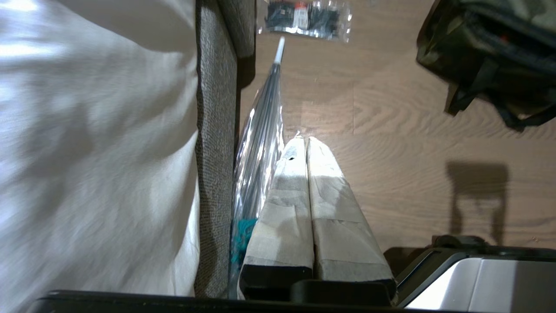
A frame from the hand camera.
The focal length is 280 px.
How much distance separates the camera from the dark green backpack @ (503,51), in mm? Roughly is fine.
504 millimetres from the camera.
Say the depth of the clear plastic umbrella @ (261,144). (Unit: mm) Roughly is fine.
Estimated at 619 millimetres.
